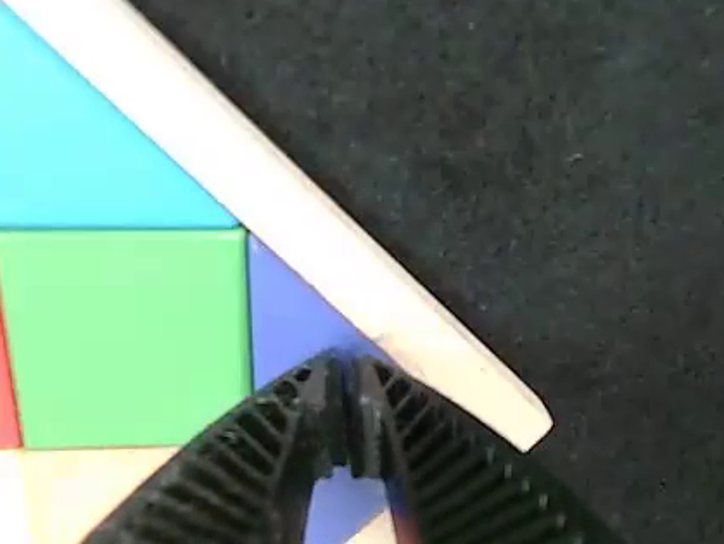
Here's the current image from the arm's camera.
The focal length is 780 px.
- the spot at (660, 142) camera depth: 12.3 cm.
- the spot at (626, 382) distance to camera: 13.6 cm.
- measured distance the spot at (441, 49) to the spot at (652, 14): 3.2 cm.
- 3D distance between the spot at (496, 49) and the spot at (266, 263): 4.8 cm.
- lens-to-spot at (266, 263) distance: 12.2 cm.
